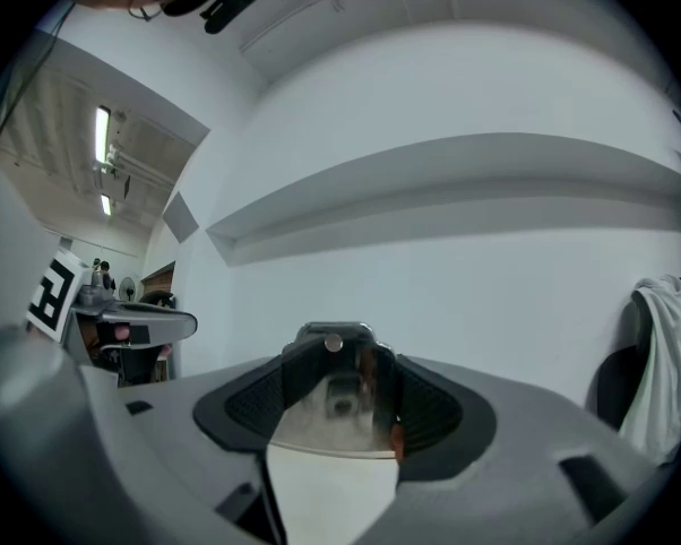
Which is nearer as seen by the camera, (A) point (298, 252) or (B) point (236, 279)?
(A) point (298, 252)

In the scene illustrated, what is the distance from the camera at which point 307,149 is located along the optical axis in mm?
447

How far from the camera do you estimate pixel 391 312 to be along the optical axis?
1.378ft

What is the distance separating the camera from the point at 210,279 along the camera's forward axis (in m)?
0.712

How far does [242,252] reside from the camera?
77.9 cm

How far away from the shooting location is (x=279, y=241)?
67.1 cm

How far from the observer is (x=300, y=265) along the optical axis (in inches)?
23.26

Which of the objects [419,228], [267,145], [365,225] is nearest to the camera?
[419,228]

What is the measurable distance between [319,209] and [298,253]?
18.0cm

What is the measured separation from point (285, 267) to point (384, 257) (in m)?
0.363

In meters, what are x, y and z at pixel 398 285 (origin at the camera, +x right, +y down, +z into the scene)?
(0.151, 0.034, 0.430)

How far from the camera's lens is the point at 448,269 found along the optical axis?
38.3 centimetres

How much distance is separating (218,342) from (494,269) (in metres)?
1.091

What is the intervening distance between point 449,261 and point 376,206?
0.275 m

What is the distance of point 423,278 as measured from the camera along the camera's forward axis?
40.6 centimetres

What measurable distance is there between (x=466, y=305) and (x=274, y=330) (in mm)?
597

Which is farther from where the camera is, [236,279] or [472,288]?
[236,279]

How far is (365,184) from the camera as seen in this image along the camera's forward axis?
461 mm

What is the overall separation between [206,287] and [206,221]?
1.092 feet

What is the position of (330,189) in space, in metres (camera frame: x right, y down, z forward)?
(-0.028, -0.250, 0.483)

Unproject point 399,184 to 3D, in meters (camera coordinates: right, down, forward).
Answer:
(0.173, -0.255, 0.450)

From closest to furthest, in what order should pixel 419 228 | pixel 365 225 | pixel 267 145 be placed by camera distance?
1. pixel 419 228
2. pixel 365 225
3. pixel 267 145

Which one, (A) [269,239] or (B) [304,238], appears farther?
(A) [269,239]
